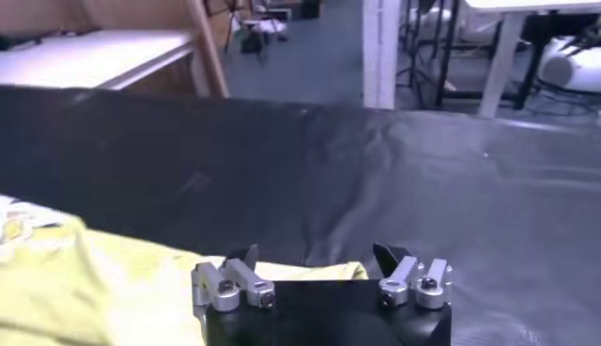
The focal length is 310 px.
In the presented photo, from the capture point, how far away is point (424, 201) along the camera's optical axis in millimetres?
347

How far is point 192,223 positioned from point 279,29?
169.39 inches

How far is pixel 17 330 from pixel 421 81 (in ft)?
8.55

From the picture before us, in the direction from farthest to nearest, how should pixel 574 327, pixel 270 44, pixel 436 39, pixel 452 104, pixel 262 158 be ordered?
pixel 270 44
pixel 436 39
pixel 452 104
pixel 262 158
pixel 574 327

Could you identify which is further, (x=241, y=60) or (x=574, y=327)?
(x=241, y=60)

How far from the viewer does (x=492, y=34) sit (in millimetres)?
2865

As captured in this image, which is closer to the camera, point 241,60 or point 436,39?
point 436,39

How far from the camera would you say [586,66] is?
1.97 metres

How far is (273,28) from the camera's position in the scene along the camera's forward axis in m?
4.00

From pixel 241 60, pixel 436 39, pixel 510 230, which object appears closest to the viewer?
pixel 510 230

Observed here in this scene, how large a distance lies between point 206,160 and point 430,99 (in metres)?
2.09

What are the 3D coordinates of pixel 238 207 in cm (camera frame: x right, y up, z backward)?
(-7.6, -3.5, -37.0)

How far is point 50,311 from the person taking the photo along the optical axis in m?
0.26

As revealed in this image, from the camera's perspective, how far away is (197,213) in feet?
1.21

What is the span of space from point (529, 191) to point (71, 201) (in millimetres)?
567

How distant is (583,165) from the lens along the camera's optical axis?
1.201ft

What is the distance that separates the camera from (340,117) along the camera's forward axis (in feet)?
1.69

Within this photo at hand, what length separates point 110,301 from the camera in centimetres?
26.3

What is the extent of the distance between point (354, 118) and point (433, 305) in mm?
398

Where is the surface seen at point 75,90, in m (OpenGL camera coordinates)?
(-0.555, 0.214, -0.752)

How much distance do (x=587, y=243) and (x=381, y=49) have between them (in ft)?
3.02

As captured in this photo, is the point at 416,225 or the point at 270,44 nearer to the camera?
the point at 416,225

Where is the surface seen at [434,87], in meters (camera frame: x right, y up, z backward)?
(0.987, 0.671, -2.294)
